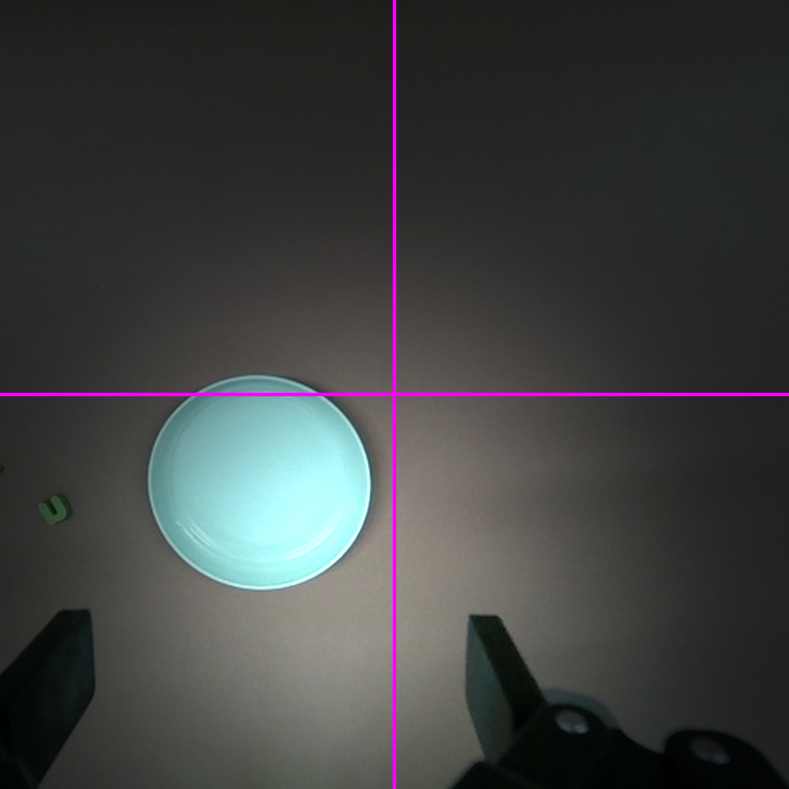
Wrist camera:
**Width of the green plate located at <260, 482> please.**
20.1 cm.

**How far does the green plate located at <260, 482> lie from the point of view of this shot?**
58.9 cm.

